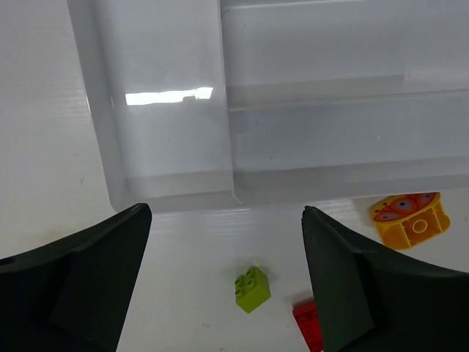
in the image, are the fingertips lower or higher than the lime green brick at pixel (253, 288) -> Higher
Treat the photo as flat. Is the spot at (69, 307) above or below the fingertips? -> Below
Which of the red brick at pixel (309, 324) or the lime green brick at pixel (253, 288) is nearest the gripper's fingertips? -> The lime green brick
